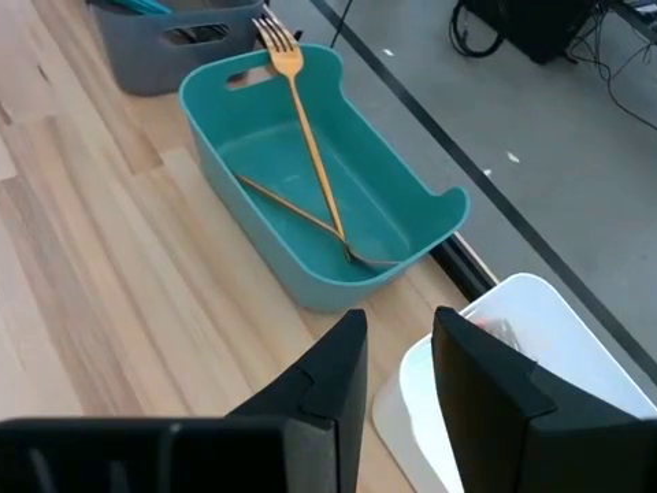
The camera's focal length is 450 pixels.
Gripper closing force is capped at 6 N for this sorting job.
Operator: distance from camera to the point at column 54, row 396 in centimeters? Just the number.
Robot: 27.4
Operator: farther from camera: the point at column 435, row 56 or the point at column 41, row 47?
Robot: point at column 435, row 56
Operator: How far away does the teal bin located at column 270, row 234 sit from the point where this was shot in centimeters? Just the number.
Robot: 28.3
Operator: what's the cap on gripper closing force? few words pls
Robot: 6 N
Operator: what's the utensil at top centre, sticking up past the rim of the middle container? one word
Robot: Fork
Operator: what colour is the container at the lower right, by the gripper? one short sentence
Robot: The container at the lower right is white.
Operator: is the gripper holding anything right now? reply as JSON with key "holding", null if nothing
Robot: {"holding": null}
